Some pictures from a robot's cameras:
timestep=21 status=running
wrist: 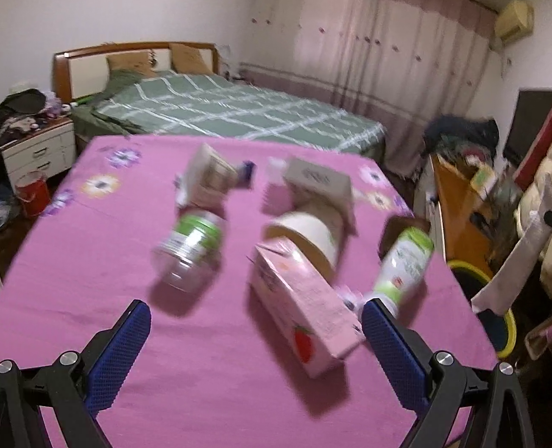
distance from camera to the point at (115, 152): 16 inches
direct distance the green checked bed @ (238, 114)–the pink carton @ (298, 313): 59 inches
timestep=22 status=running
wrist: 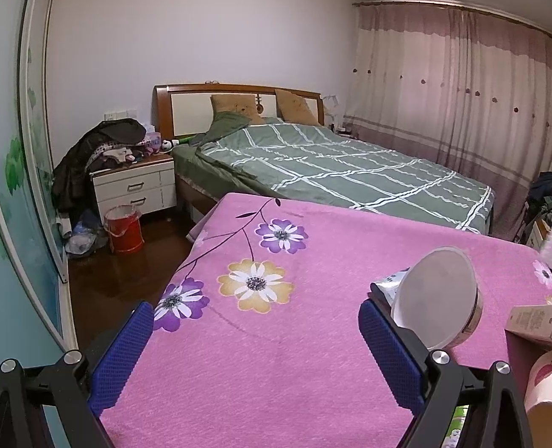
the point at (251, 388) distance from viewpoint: 6 inches
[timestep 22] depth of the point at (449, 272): 7 inches
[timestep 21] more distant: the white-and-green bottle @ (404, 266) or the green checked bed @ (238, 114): The green checked bed
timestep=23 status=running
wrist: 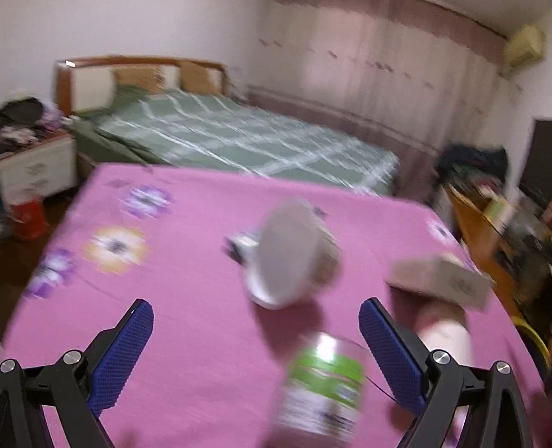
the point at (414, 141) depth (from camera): 100 inches
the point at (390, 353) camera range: 3 inches
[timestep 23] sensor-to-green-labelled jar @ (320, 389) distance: 4 inches
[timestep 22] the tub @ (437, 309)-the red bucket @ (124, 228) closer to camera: The tub
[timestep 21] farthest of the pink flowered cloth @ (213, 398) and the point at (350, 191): The point at (350, 191)
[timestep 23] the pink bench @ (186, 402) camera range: 5 inches
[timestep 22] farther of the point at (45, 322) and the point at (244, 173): The point at (244, 173)
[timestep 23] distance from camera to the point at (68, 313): 6 inches
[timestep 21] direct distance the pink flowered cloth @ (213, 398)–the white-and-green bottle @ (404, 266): 9 inches
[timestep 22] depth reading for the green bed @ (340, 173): 52 inches
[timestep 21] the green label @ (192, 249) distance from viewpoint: 8 inches
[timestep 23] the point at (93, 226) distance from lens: 9 inches
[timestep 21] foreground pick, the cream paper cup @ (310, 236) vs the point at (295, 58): The cream paper cup @ (310, 236)
